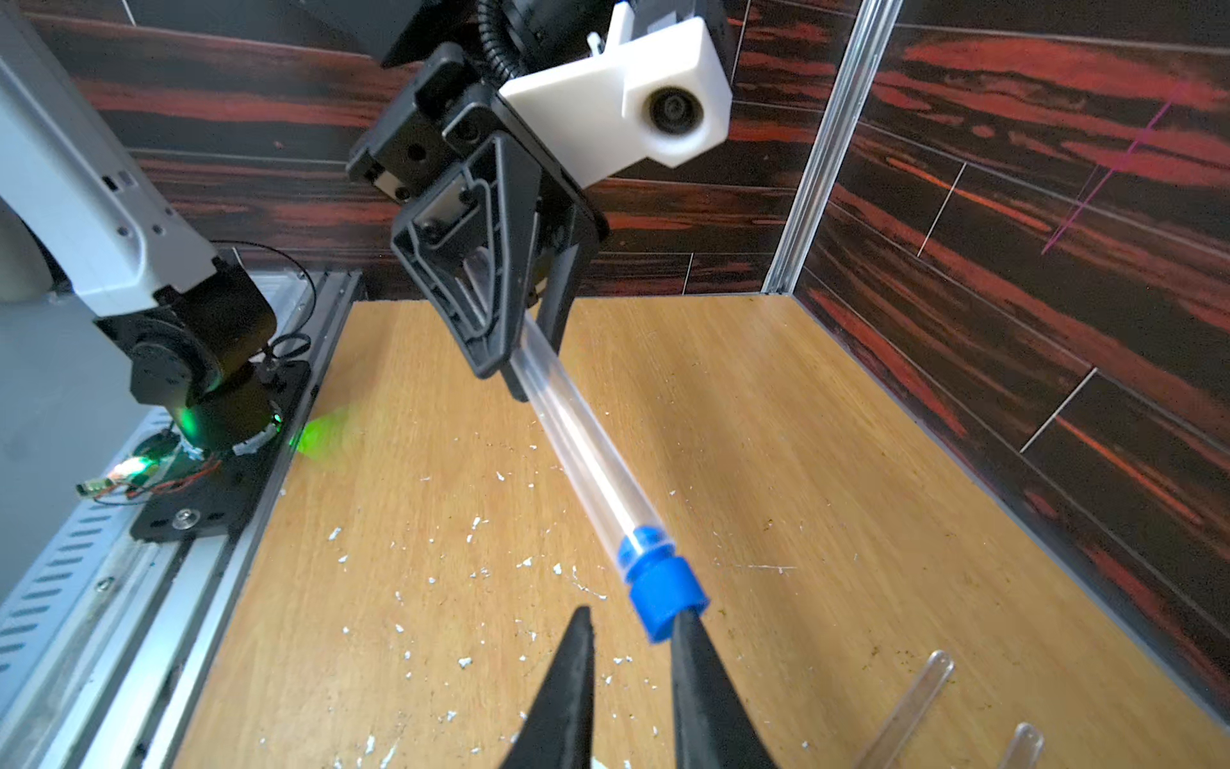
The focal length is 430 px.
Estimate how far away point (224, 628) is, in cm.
30.2
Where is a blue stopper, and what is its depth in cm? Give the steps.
Pixel: (668, 591)
Endpoints: (637, 613), (696, 579)
Apparent size = √((696 − 637)² + (613 − 579)²) = 68 px
True size ≈ 1.5 cm
Depth = focal length × true size ÷ apparent size = 430 × 1.5 ÷ 68 = 9.5 cm
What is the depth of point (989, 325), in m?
0.495
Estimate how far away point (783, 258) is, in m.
0.802
